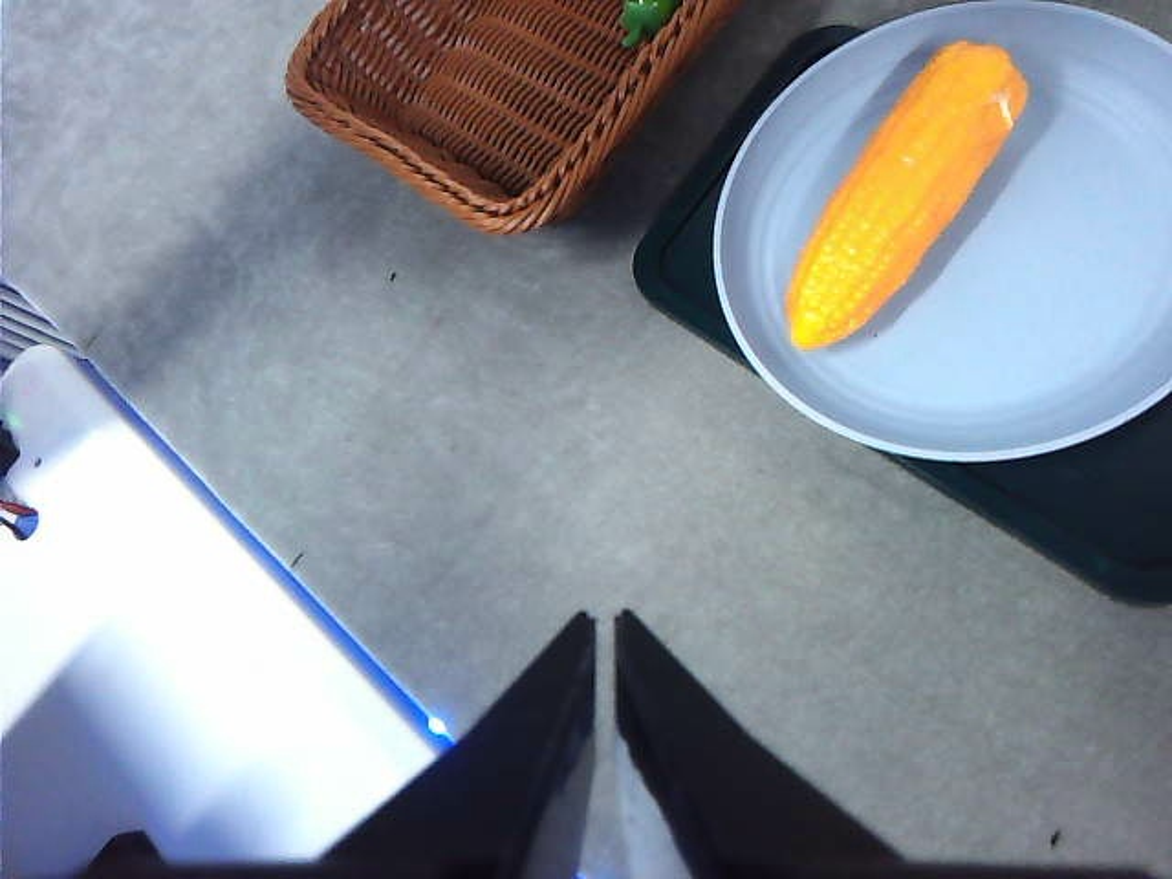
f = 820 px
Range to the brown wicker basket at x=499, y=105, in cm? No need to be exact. 45
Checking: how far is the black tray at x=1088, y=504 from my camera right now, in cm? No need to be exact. 31
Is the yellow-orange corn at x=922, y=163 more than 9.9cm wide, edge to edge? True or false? false
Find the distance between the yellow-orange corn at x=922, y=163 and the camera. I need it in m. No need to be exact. 0.32
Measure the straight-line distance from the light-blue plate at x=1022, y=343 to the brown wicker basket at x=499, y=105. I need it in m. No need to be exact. 0.29
